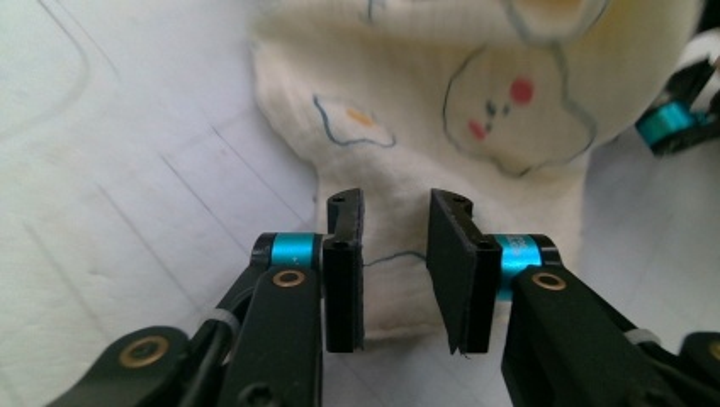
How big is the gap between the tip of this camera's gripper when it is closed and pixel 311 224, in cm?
2.6

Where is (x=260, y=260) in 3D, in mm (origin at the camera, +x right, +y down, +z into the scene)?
(-21, 12, 78)

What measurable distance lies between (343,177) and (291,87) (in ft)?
0.111

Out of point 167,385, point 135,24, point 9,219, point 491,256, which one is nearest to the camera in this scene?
point 167,385

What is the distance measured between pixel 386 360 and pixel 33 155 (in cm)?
12.2

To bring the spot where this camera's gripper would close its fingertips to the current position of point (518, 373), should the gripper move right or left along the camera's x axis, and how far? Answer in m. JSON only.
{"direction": "right", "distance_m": 0.020}

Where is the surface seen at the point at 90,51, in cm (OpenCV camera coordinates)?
(-9.9, -5.6, 13.4)

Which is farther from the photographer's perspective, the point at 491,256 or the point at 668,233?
the point at 668,233

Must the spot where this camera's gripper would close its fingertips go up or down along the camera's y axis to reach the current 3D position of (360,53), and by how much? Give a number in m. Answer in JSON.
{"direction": "up", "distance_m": 0.054}

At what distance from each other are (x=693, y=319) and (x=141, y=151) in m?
0.202

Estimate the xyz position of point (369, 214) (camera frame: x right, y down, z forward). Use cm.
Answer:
(0.3, 0.3, 10.5)

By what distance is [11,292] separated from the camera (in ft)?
0.303

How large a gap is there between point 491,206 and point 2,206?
14.1 centimetres

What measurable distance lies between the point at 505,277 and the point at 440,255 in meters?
0.019

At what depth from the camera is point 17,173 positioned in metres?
0.107

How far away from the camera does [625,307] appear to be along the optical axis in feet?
0.425

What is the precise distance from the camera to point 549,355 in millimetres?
54

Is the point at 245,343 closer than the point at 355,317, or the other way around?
the point at 245,343

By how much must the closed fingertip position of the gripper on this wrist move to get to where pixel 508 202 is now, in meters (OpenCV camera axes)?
(0.037, -0.008, 0.003)

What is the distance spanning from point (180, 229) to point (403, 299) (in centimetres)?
6.8

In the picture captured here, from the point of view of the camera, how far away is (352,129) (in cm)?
10.7

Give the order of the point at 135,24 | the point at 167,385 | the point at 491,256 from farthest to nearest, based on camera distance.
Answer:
the point at 135,24 > the point at 491,256 > the point at 167,385

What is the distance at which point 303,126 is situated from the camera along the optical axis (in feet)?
0.372

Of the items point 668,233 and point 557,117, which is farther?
point 668,233

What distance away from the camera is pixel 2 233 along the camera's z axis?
9.9cm

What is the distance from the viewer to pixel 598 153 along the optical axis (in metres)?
0.167

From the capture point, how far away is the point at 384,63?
0.116 meters
